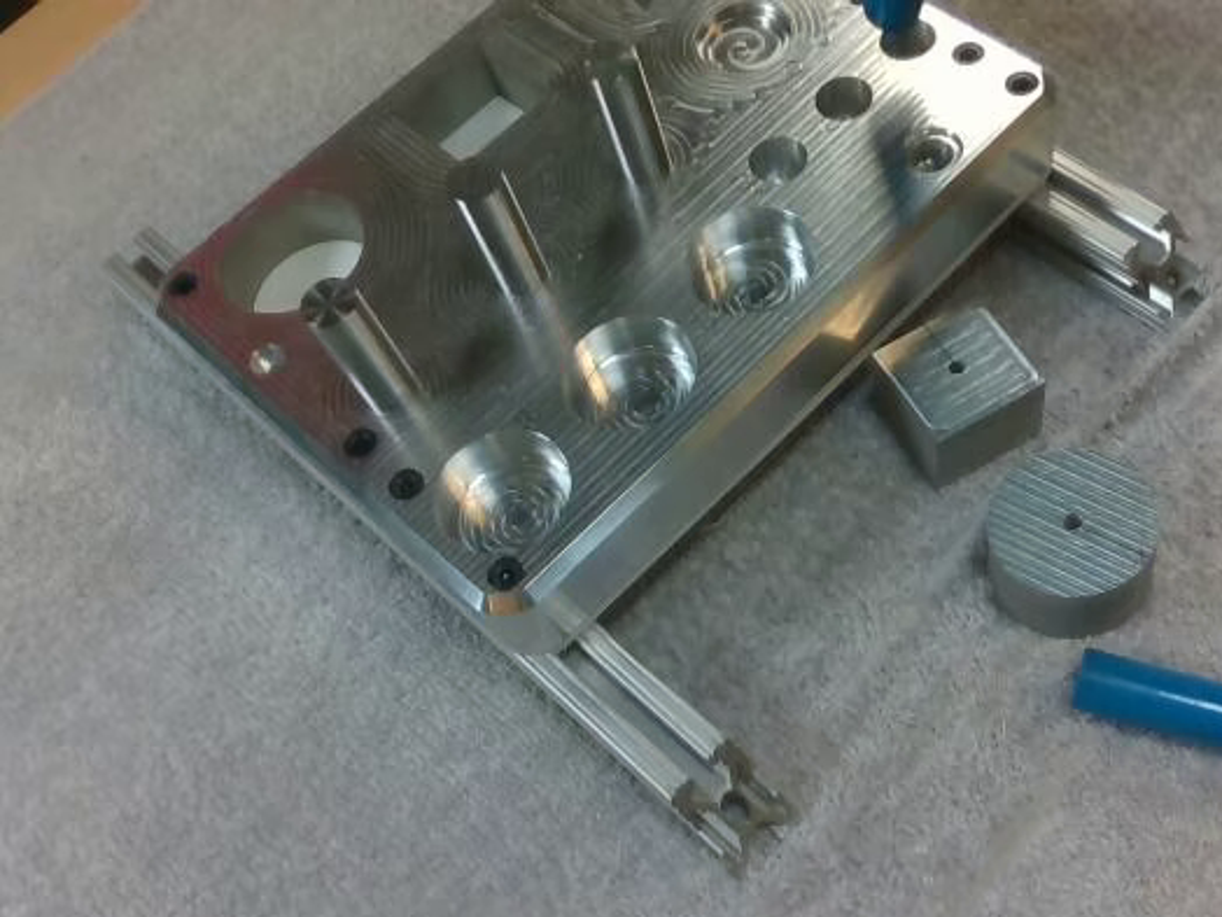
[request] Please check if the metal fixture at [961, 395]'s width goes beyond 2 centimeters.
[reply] Yes.
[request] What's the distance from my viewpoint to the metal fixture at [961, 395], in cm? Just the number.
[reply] 43.6
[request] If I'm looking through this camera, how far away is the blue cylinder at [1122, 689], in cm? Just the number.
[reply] 40.0
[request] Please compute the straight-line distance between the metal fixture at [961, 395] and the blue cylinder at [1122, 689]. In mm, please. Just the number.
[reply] 103
